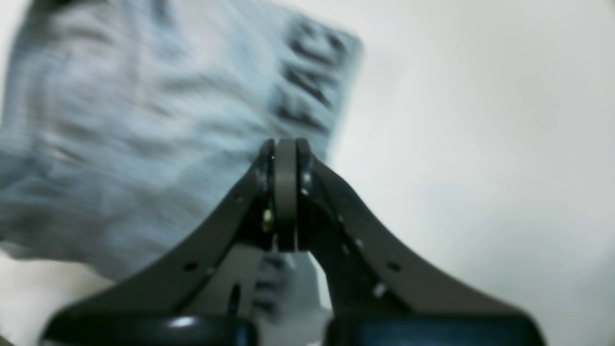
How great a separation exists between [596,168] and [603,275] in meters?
0.080

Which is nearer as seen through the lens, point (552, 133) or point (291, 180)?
point (291, 180)

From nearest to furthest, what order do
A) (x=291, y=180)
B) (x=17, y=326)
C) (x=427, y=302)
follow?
1. (x=427, y=302)
2. (x=291, y=180)
3. (x=17, y=326)

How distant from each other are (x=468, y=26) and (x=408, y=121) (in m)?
0.089

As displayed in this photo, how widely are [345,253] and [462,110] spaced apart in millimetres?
177

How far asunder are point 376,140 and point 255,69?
0.098 m

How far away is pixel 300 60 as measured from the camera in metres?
0.183

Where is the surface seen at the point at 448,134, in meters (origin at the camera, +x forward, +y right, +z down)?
(0.193, 0.104, -0.029)

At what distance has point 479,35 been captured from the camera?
19.9cm

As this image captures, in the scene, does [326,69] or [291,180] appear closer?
[291,180]

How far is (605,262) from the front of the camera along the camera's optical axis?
0.193 metres

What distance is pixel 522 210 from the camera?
19.3 centimetres

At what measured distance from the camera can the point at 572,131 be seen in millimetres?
198

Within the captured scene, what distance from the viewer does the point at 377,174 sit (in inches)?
7.46

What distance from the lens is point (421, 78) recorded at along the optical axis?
19.5 cm

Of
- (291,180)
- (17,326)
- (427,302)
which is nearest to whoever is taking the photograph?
(427,302)

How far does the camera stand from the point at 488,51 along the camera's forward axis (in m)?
0.199

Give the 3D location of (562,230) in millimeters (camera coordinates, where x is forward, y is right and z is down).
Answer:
(193, 189, 43)

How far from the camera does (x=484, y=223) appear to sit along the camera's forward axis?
0.191m

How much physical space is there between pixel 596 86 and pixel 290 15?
0.241 metres

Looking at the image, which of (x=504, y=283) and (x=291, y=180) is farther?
(x=504, y=283)

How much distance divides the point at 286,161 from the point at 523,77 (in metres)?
0.212

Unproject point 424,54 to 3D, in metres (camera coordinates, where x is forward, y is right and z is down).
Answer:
(0.196, 0.087, -0.089)
